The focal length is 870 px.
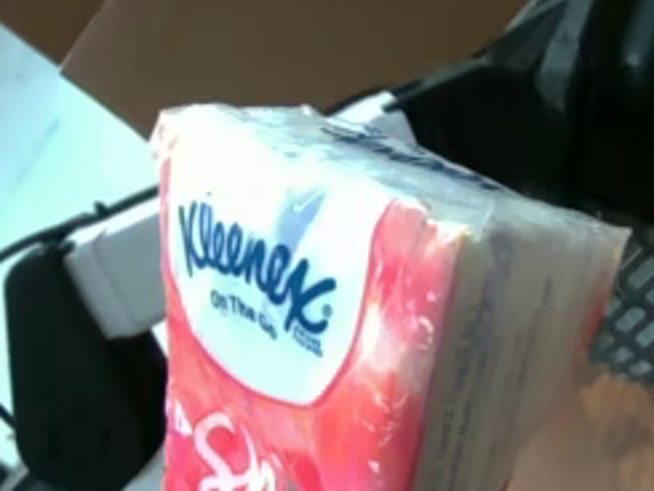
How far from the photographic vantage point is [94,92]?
1021 mm

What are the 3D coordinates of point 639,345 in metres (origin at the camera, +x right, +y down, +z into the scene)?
(0.252, 0.081, 0.678)

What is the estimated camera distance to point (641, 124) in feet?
1.377

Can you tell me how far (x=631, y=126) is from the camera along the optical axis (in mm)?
420

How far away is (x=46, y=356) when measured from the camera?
0.406 m

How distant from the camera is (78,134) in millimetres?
2476

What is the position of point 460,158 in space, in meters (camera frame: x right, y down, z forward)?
(0.063, -0.040, 0.404)

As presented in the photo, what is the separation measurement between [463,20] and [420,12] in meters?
0.049

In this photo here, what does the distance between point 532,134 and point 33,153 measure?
2.287 meters

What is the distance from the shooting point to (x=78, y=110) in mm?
2455

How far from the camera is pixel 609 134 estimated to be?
0.420 metres

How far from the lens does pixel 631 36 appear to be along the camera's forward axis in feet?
1.360

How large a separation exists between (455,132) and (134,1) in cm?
67.9

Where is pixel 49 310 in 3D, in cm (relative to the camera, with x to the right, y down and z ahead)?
(-12.5, 3.0, 40.2)

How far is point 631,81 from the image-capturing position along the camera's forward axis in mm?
414
